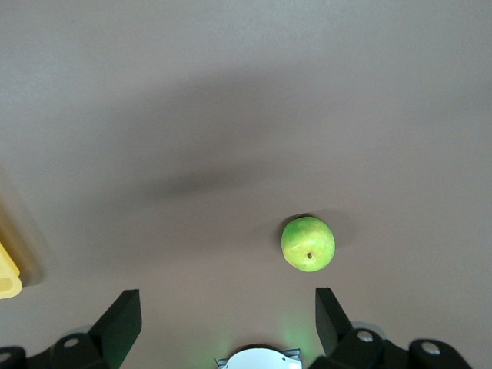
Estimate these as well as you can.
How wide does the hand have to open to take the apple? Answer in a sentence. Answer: To fit around the apple, the fingers should spread 3.1in.
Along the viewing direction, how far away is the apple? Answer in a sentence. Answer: In camera coordinates, the apple has a depth of 17.0in.
